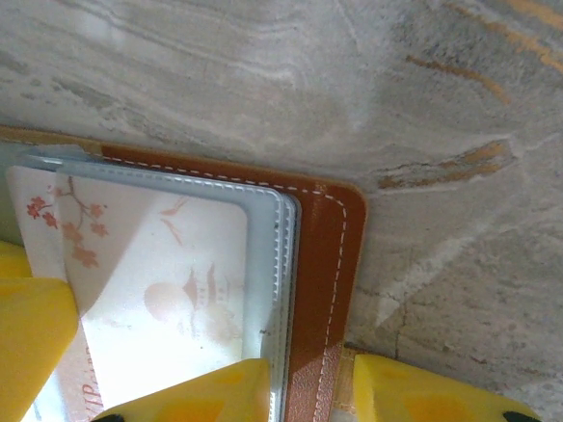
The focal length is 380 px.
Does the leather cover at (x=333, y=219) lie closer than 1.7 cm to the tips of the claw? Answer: No
